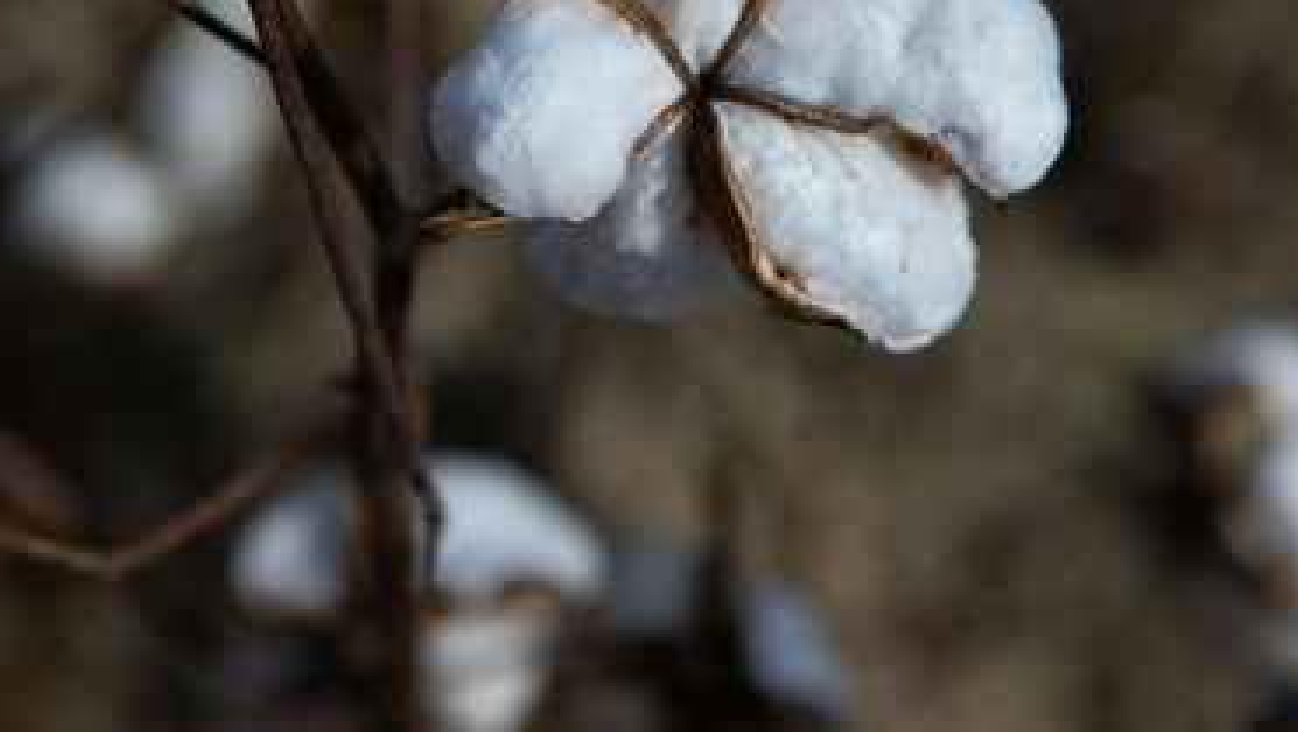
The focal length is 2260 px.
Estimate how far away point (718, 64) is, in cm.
25.7
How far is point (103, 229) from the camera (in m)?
0.564
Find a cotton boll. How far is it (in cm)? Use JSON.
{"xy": [467, 551], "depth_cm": 40.0}
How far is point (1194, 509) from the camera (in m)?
0.462
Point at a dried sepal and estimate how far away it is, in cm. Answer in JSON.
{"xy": [743, 229], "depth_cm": 25.2}
